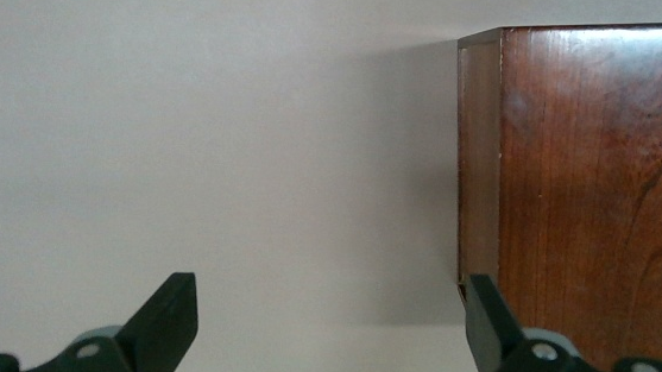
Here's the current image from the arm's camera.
Question: The gripper must shift which way to line up with the dark wooden box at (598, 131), left or right?
Answer: right

Question: Could you estimate how far the dark wooden box is from the camera? Give it in inches. No need to be exact. Leave out the unit.
Answer: 16

